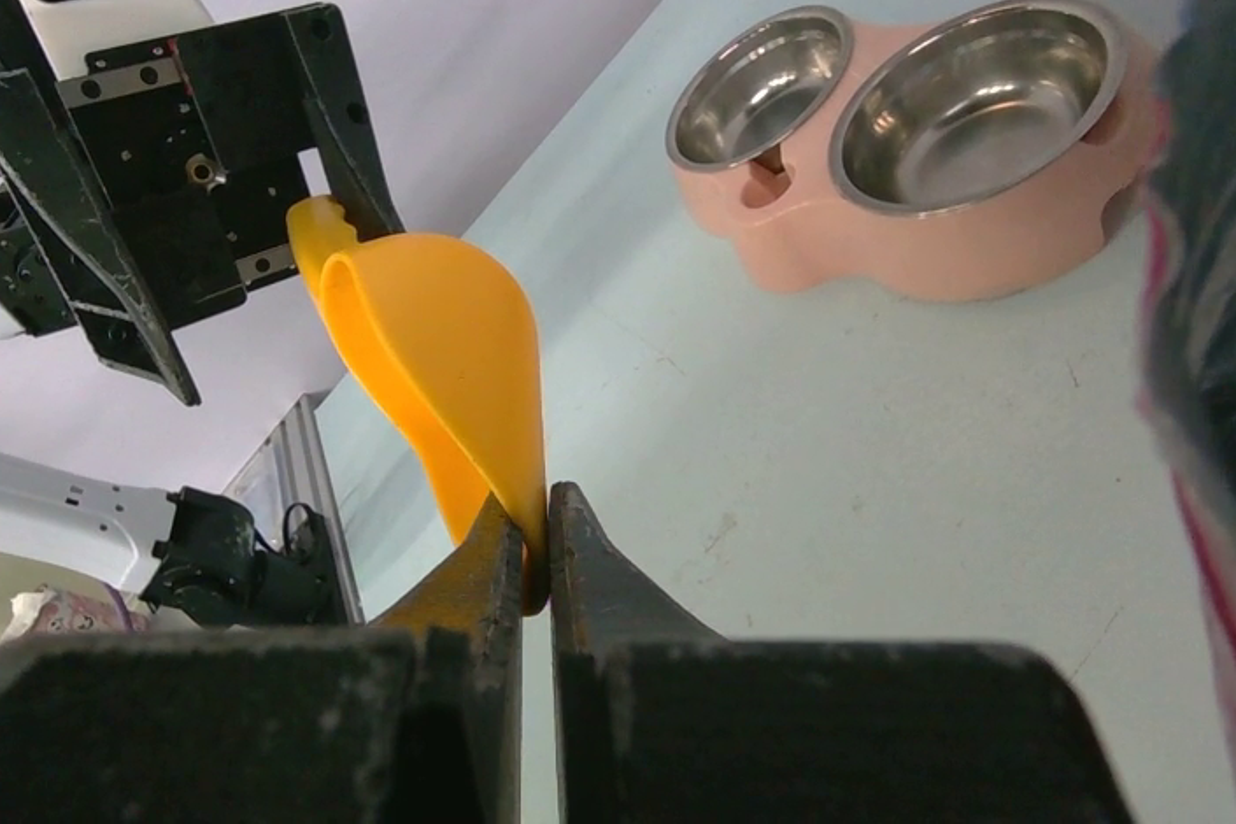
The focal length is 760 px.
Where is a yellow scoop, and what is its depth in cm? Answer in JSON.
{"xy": [423, 305], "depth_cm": 15.6}
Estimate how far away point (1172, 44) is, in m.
0.370
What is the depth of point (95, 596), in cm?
85.0
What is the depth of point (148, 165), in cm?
27.8
